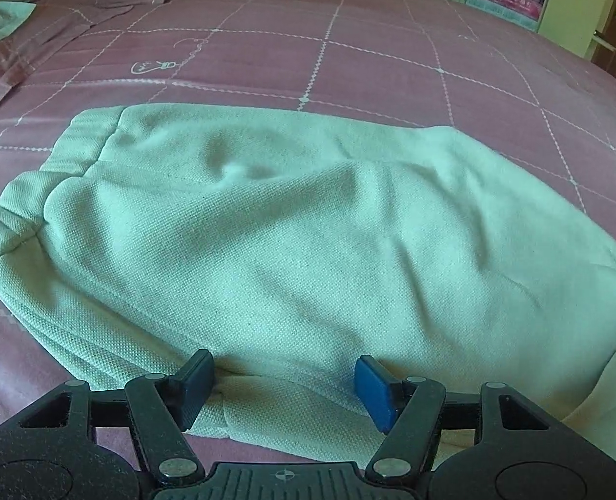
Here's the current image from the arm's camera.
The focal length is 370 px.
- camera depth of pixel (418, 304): 19.2 cm.
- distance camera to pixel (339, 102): 33.4 cm.
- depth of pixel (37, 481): 4.3 cm.
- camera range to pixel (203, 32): 43.0 cm.
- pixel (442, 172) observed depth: 26.7 cm.
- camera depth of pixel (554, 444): 5.9 cm.
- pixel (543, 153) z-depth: 33.8 cm.
